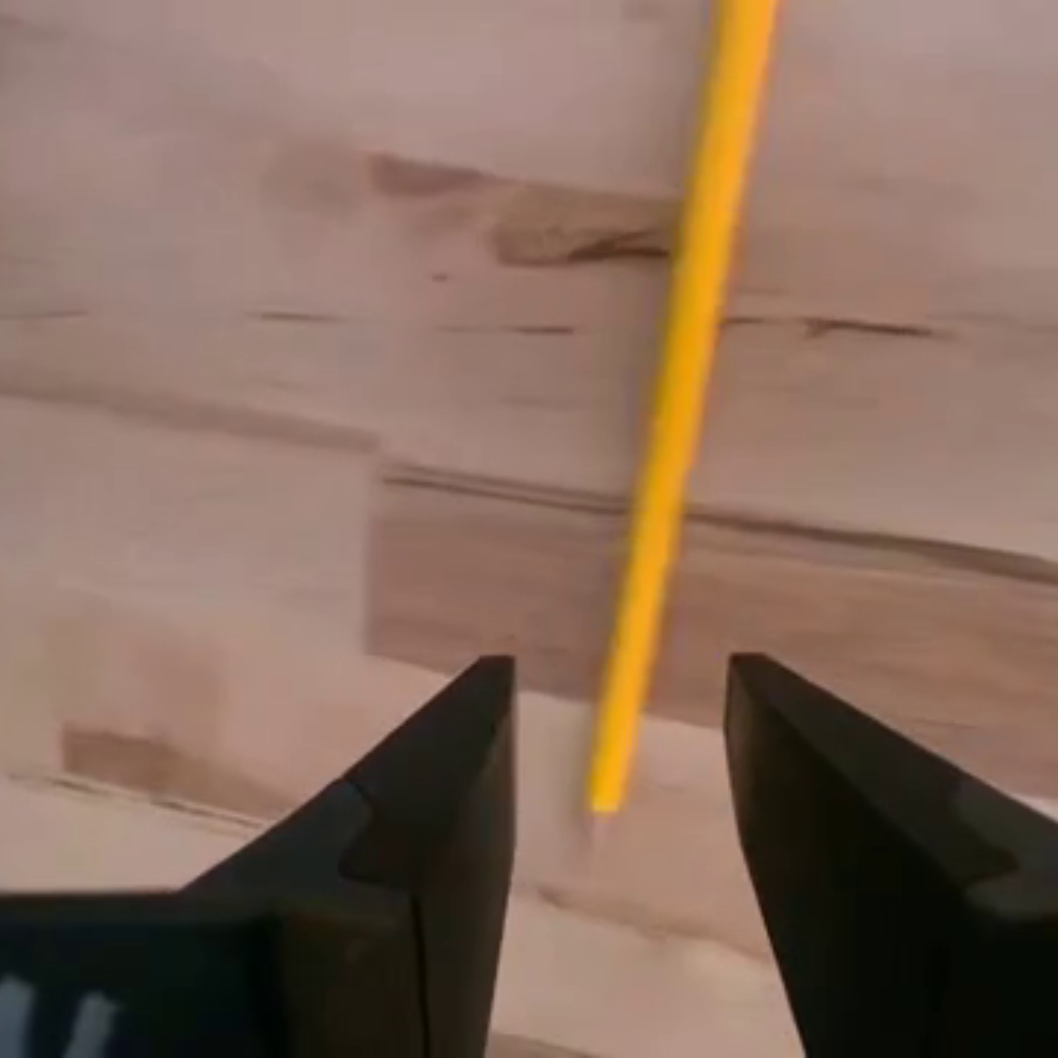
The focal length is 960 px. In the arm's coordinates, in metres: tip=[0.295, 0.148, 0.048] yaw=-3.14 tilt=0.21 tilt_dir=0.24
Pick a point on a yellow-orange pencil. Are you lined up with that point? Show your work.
Yellow-orange pencil: pixel (653, 509)
Spot straight below the gripper: (676, 513)
Offset right in the image: about -0.004 m
Offset up in the image: about 0.000 m
Image right, in the arm's axes = (cos(yaw), sin(yaw)) = (cos(-3.14), sin(-3.14)) = (-1.000, -0.002)
Image up, in the arm's axes = (-sin(yaw), cos(yaw)) = (0.002, -1.000)
Move = offset right * image right + offset up * image up = -0.004 * (-1.000, -0.002) + 0.000 * (0.002, -1.000) = (0.004, 0.000) m
Target = tip + move = (0.295, 0.148) + (0.004, 0.000) = (0.299, 0.148) m
Distance to move = sqrt(0.004^2 + 0.000^2) = 0.004 m
Lined up (within 0.02 m)? 0.004 < 0.02, so yes
